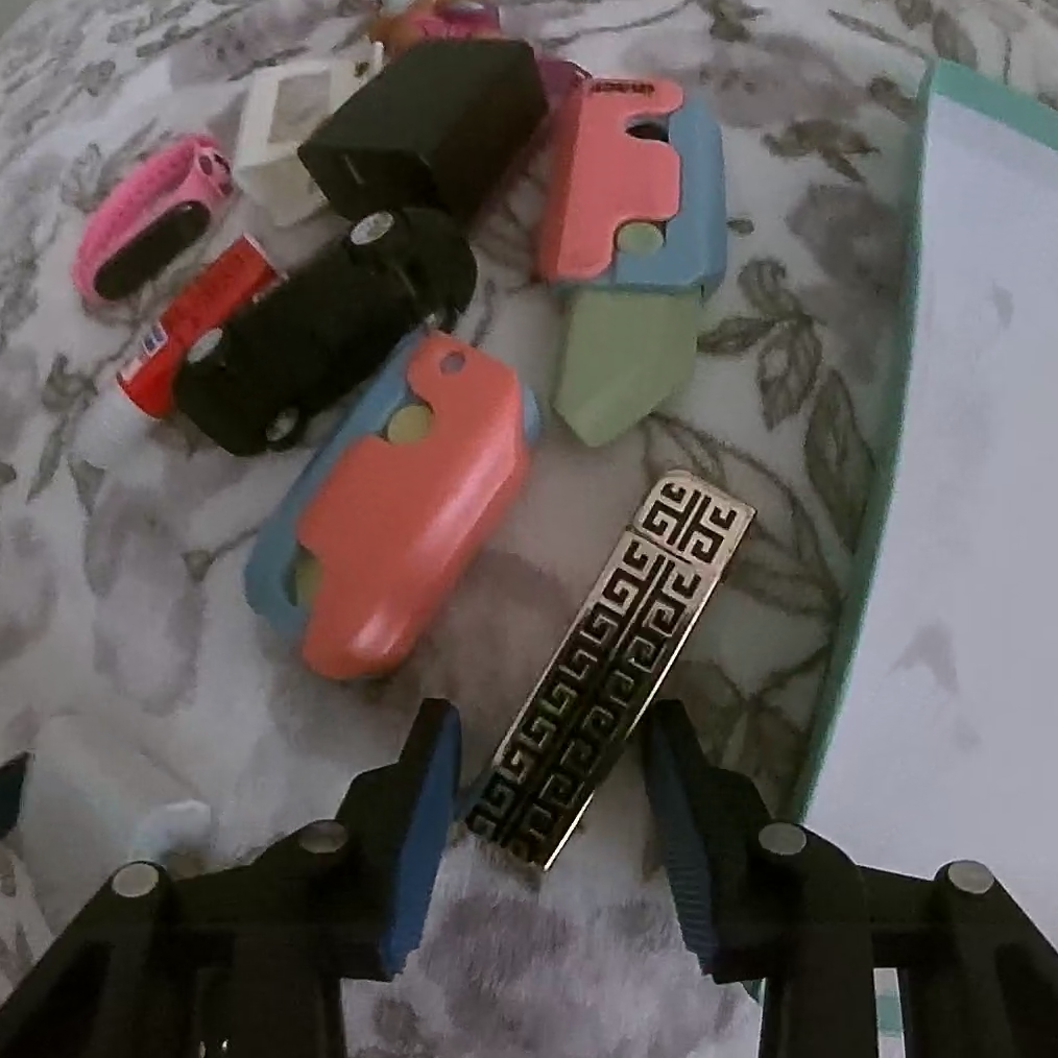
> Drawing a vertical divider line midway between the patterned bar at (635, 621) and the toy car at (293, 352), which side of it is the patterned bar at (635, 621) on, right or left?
right
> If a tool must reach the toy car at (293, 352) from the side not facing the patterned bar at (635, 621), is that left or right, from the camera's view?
left
